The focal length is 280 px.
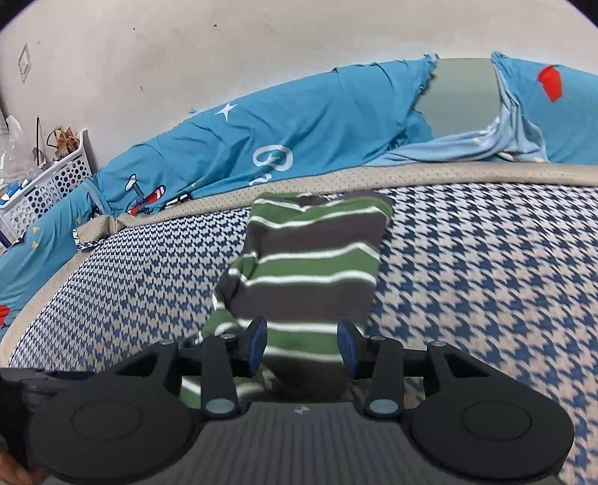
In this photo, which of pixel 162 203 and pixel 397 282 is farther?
pixel 162 203

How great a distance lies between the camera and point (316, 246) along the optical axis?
0.27m

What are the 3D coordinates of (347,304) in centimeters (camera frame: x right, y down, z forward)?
(3.6, 3.5, 21.3)

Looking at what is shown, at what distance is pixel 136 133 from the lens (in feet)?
1.98

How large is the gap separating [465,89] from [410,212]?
20.8cm

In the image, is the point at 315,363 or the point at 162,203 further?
the point at 162,203

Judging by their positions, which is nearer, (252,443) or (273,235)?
(252,443)

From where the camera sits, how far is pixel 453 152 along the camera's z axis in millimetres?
310

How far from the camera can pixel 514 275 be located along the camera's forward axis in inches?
7.51

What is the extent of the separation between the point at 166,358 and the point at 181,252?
36.4 cm

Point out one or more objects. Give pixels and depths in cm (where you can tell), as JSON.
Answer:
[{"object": "white perforated basket", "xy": [45, 187]}, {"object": "teal printed bedsheet", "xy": [307, 127], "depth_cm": 38.9}, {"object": "striped green-and-grey garment", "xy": [310, 257], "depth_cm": 26.4}]

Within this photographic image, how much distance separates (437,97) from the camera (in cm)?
30.3

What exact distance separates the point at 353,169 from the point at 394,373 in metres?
0.35

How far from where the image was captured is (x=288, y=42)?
1.250ft

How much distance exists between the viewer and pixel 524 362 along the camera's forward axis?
0.456 ft

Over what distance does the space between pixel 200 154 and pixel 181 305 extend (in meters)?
0.31

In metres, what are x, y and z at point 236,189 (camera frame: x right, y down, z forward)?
(-0.113, -0.123, 0.468)

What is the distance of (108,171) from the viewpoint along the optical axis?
604 millimetres
